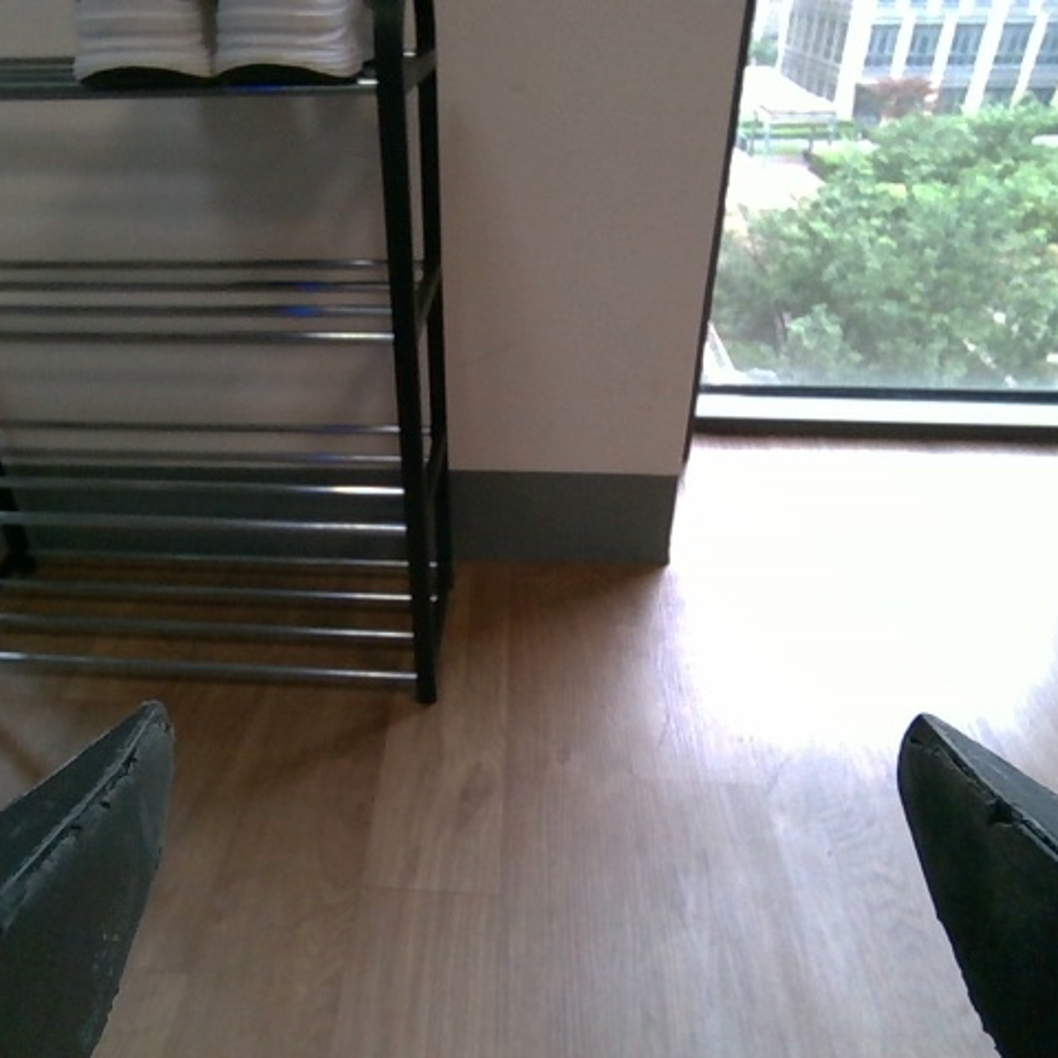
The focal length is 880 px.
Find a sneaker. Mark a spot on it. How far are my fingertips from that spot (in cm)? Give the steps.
Where the fingertips would meet: pixel (534, 736), depth ≈ 10.0 cm
Sneaker: pixel (135, 42), depth ≈ 52.6 cm
Forward = object depth - fingertip depth = 52.6 - 10.0 = 42.6 cm
Right of the fingertips ≈ -20.7 cm
Down from the fingertips ≈ -32.3 cm
Distance = sqrt(forward^2 + right^2 + down^2) = sqrt(42.6^2 + (-20.7)^2 + (-32.3)^2) = 57.3 cm
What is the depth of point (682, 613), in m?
0.916
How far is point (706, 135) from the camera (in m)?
0.735
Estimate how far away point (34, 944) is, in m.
0.072
